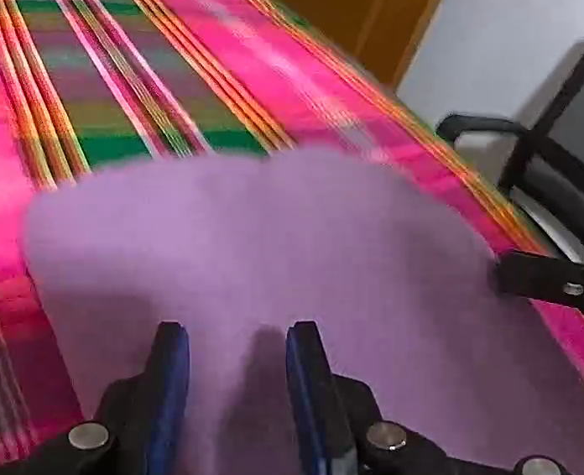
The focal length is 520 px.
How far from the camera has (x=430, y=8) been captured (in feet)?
3.314

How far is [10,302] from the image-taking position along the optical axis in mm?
171

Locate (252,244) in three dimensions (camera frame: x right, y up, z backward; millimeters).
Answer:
(-14, -3, -184)

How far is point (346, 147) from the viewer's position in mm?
349

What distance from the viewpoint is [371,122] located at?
0.394 metres

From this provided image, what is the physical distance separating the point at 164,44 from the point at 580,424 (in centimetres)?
36.9

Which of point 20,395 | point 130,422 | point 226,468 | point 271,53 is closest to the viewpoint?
point 130,422

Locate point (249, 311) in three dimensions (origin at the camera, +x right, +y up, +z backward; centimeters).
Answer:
(-1.3, -2.4, -16.3)

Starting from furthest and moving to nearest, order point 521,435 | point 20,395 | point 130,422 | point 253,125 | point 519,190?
point 519,190 > point 253,125 > point 521,435 > point 20,395 > point 130,422

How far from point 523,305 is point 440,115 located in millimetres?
1156

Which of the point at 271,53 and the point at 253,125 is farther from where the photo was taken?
the point at 271,53

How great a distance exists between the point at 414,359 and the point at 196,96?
0.741 ft

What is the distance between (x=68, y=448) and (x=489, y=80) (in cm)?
129.5

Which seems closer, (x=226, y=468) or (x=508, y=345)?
(x=226, y=468)

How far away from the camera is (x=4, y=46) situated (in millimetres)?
290

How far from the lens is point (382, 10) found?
1.109 metres

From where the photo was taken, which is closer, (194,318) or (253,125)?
(194,318)

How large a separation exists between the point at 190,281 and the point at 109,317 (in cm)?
2.9

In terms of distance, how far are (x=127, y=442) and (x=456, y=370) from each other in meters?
0.153

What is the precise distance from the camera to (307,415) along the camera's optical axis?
8.9 centimetres

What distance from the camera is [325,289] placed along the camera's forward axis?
187 mm

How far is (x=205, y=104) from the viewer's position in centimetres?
32.4

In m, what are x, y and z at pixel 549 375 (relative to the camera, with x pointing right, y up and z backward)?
(0.122, -0.066, -0.216)
